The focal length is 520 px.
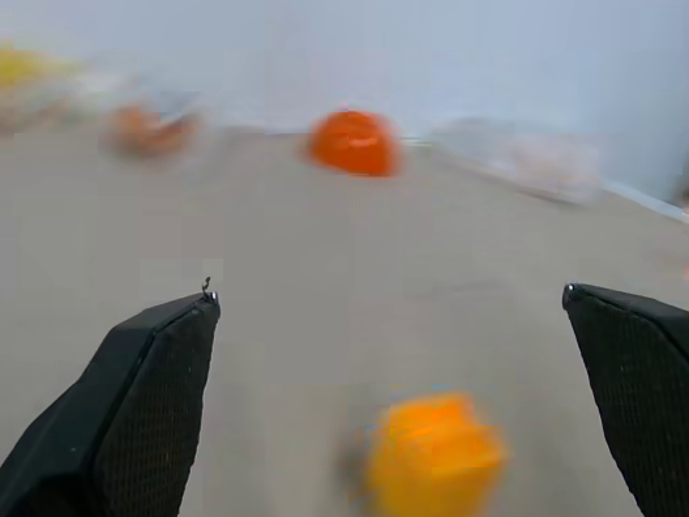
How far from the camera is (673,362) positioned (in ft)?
0.224

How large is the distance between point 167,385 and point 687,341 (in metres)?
0.074

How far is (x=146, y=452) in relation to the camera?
0.218 ft

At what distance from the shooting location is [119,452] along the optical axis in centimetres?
6.0

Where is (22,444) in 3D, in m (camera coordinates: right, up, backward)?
(-0.038, -0.022, -0.059)

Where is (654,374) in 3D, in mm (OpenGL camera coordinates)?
(45, -17, -73)

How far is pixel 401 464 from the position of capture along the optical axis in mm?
170

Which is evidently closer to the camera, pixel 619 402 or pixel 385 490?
pixel 619 402

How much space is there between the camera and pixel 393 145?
618mm

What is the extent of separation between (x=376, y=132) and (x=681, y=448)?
538 mm

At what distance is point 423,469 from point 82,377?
124 millimetres

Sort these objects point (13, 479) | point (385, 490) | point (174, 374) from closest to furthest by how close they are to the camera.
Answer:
point (13, 479), point (174, 374), point (385, 490)

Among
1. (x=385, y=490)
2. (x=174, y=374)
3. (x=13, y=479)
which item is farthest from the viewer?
(x=385, y=490)

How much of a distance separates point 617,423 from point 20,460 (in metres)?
0.085

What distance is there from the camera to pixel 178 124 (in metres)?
0.526

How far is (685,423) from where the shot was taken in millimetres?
66

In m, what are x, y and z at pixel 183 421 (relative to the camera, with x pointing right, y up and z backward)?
(-0.025, -0.026, -0.080)

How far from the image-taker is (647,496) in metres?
0.074

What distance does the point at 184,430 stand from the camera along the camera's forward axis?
8.1cm

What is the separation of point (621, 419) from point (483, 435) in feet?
0.332

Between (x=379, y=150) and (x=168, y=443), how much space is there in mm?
536

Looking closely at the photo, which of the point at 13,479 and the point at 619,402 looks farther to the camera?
the point at 619,402
